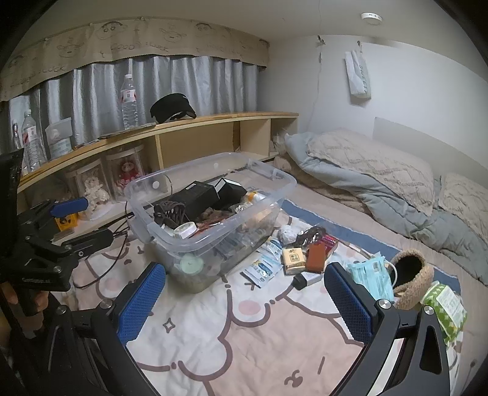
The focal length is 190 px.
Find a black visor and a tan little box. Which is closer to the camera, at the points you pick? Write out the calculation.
Black visor: pixel (172, 108), depth ~ 61.8 cm
Tan little box: pixel (293, 259), depth ~ 46.4 cm
Depths: 46.4 < 61.8
Closer to the camera: tan little box
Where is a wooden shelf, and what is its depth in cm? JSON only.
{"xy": [195, 122], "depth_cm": 70.1}
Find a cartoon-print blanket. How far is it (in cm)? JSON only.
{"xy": [229, 329], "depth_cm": 31.8}
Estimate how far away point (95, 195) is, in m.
0.57
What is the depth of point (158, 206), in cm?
39.8
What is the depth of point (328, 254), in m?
0.47
